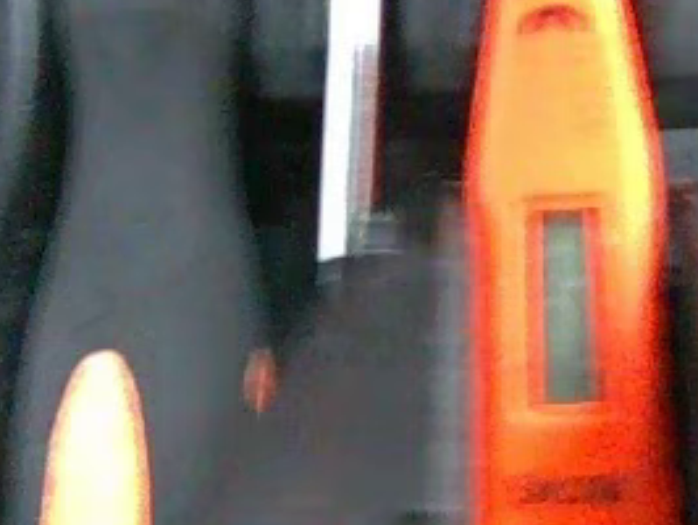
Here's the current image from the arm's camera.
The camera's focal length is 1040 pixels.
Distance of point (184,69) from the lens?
The camera is 9.7 centimeters from point (184,69).
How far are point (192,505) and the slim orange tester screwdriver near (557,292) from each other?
Straight line: 3.4 centimeters.
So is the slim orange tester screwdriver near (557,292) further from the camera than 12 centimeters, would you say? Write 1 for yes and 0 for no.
0
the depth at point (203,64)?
It's about 9.7 centimeters away.
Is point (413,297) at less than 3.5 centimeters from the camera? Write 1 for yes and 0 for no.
0
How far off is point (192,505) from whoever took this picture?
Its depth is about 8.9 centimeters.
